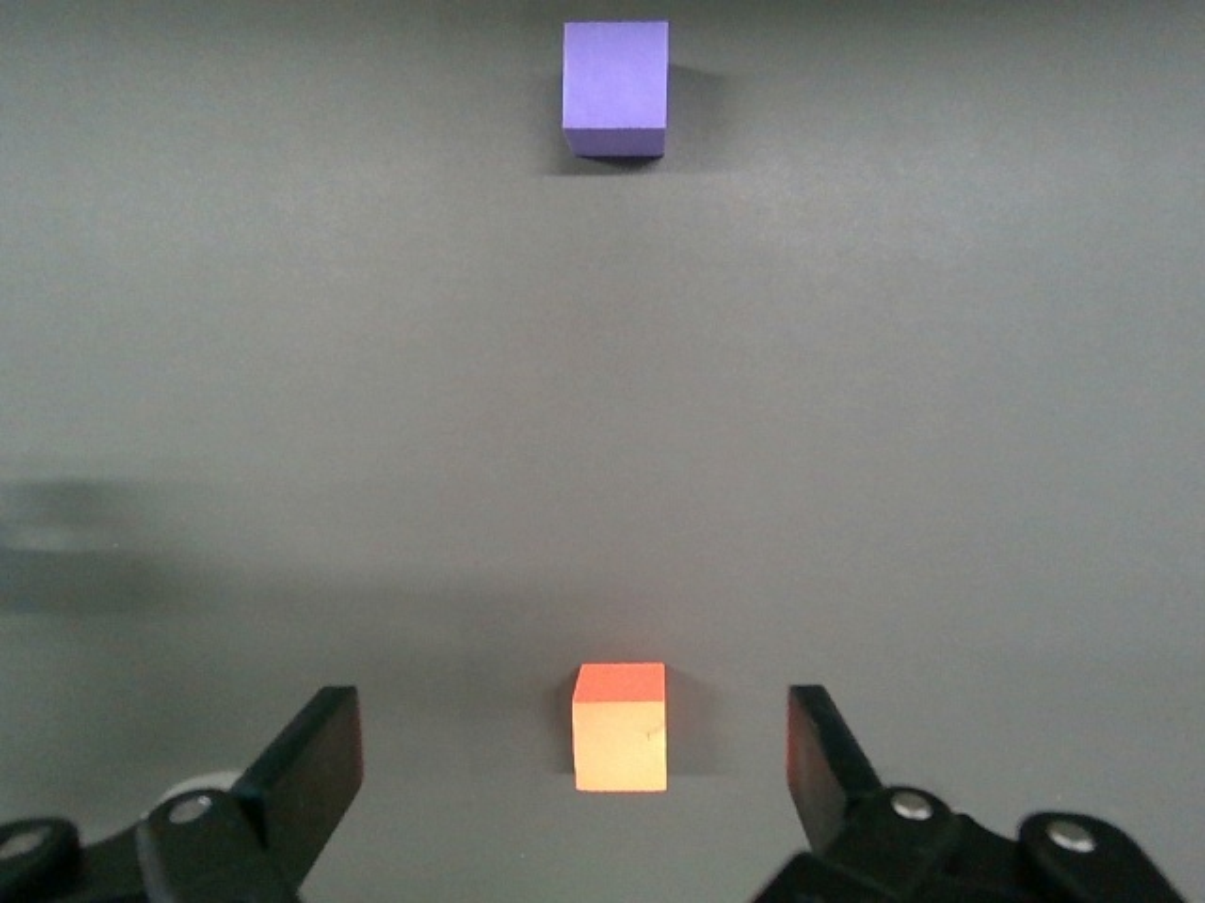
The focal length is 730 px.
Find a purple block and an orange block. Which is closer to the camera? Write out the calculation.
Purple block: at (616, 89), depth ≈ 42.1 cm
Orange block: at (622, 727), depth ≈ 47.3 cm
Depths: 42.1 < 47.3
Closer: purple block
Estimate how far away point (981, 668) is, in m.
0.511
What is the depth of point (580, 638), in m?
0.527
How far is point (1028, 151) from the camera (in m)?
0.467
